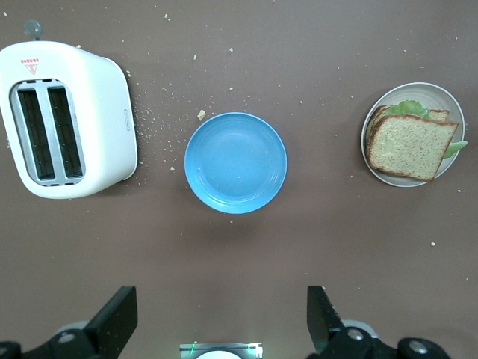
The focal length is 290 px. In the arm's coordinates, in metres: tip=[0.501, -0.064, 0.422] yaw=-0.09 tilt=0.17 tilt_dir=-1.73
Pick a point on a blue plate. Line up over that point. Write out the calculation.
Blue plate: at (236, 157)
Where the gripper would land: (238, 160)
Error right in the picture ≈ -0.005 m
Error up in the picture ≈ 0.006 m
Picture right, in the arm's axes = (cos(yaw), sin(yaw)) = (cos(-0.09), sin(-0.09)) = (0.996, -0.090)
Picture up, in the arm's axes = (-sin(yaw), cos(yaw)) = (0.090, 0.996)
Move = error right * picture right + error up * picture up = -0.005 * (0.996, -0.090) + 0.006 * (0.090, 0.996) = (-0.004, 0.006) m
Target = tip + move = (0.501, -0.064) + (-0.004, 0.006) = (0.497, -0.058) m
Length of the move = sqrt((-0.004)^2 + 0.006^2) = 0.007 m
Lined up to begin with (within 0.02 m)? 0.007 < 0.02, so yes
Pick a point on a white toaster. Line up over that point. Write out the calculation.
White toaster: at (65, 104)
Where the gripper would land: (238, 160)
Error right in the picture ≈ -0.252 m
Error up in the picture ≈ 0.112 m
Picture right, in the arm's axes = (cos(yaw), sin(yaw)) = (cos(-0.09), sin(-0.09)) = (0.996, -0.090)
Picture up, in the arm's axes = (-sin(yaw), cos(yaw)) = (0.090, 0.996)
Move = error right * picture right + error up * picture up = -0.252 * (0.996, -0.090) + 0.112 * (0.090, 0.996) = (-0.241, 0.134) m
Target = tip + move = (0.501, -0.064) + (-0.241, 0.134) = (0.260, 0.070) m
Length of the move = sqrt((-0.241)^2 + 0.134^2) = 0.276 m
Lined up to begin with (within 0.02 m)? 0.276 >= 0.02, so no
